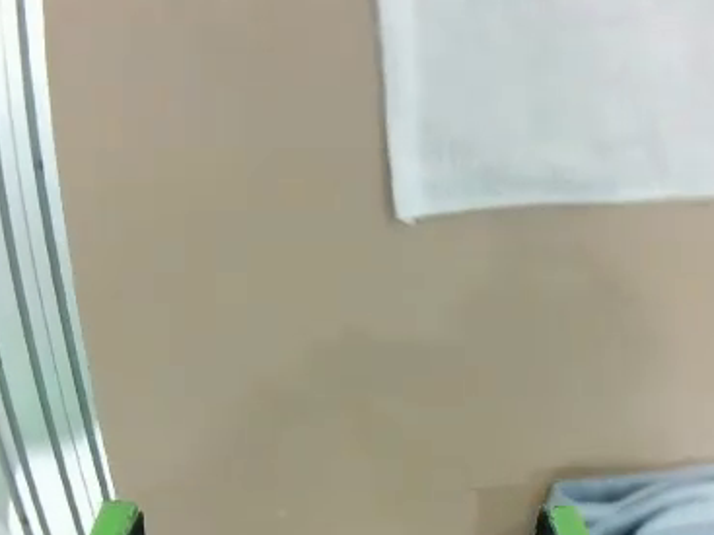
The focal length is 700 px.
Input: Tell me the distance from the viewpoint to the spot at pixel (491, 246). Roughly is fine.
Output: 15 inches
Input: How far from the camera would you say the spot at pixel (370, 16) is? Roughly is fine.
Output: 13 inches
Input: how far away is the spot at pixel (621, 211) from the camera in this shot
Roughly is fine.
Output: 15 inches
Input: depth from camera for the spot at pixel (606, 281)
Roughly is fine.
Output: 16 inches
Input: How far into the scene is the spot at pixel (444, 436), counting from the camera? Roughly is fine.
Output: 16 inches
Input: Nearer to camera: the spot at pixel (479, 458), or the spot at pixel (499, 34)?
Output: the spot at pixel (499, 34)
